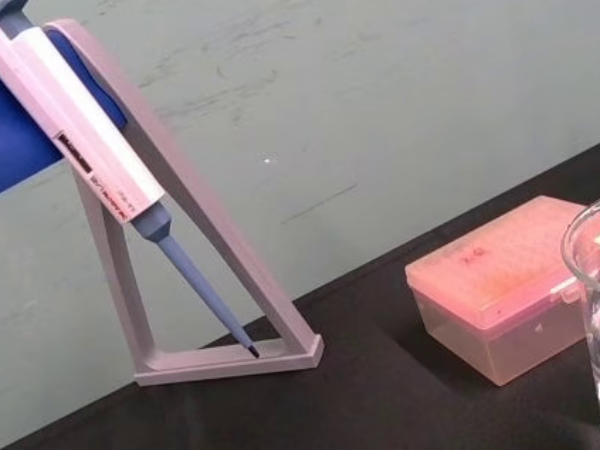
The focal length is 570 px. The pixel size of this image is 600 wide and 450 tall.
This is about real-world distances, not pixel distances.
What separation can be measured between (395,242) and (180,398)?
0.447 metres

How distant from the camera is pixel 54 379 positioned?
694 millimetres

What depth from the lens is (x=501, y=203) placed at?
0.474 metres

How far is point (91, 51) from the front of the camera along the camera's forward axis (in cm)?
30.7

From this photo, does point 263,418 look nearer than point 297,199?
Yes

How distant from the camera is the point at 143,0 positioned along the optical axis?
59.7 centimetres

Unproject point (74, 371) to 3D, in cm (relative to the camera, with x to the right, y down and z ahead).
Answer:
(-28.9, 18.7, 69.9)

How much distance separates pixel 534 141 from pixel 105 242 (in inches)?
26.12

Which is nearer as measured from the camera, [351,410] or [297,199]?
[351,410]

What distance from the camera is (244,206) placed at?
712 millimetres

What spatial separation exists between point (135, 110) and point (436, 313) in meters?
0.209

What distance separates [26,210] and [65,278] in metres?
0.094

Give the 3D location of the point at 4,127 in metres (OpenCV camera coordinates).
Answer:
(-0.138, -0.046, 0.261)

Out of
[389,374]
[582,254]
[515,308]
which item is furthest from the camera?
[389,374]

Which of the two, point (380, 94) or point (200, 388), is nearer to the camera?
point (200, 388)

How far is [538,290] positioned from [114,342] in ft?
1.850

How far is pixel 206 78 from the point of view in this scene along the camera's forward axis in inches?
25.45

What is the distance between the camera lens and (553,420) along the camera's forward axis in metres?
0.283

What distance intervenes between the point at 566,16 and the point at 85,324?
0.745 meters

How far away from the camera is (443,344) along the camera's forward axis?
1.165ft

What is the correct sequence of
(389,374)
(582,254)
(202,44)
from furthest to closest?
(202,44)
(389,374)
(582,254)

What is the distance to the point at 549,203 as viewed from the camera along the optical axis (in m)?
0.341

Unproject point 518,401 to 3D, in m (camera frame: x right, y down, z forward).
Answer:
(0.117, 0.095, 0.299)
